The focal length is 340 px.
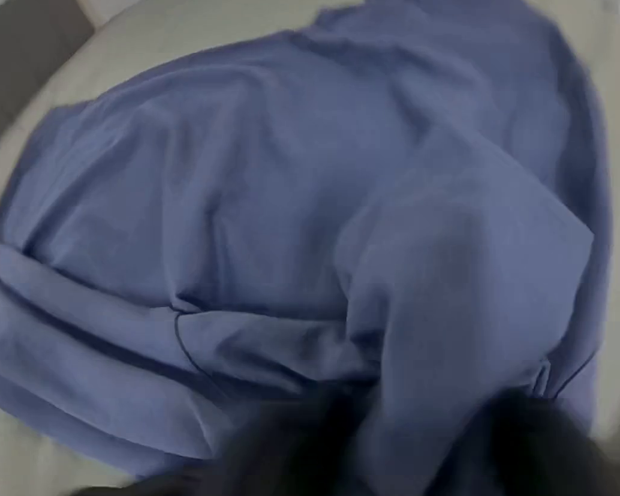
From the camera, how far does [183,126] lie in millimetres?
242

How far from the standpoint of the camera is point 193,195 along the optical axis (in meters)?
0.20

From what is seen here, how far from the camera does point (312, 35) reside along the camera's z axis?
0.24 m

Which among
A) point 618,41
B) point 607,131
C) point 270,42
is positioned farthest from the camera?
point 270,42

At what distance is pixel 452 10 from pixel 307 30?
0.12 metres

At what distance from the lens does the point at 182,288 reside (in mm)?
171

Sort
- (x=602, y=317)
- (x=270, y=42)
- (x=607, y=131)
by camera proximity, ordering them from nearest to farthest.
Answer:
(x=602, y=317) < (x=607, y=131) < (x=270, y=42)

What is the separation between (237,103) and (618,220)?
0.24 m

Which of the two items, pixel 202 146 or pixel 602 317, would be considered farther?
pixel 202 146

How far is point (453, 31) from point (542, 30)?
0.07 m

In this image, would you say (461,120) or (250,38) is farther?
(250,38)

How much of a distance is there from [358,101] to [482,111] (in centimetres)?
7.4

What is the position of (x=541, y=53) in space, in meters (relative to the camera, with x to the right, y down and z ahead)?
(0.145, -0.136, 0.167)

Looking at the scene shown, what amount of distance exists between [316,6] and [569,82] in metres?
0.25

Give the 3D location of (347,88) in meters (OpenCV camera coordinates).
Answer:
(0.019, -0.100, 0.200)

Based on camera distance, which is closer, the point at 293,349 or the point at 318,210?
the point at 293,349

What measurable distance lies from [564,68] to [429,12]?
0.12 m

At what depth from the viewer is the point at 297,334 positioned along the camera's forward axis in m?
0.14

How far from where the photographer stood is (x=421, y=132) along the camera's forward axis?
163mm

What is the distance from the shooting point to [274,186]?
181 mm

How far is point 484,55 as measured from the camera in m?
0.18

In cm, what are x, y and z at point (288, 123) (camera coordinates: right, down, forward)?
(-1.6, -7.4, 19.9)

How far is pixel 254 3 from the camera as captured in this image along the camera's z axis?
352mm
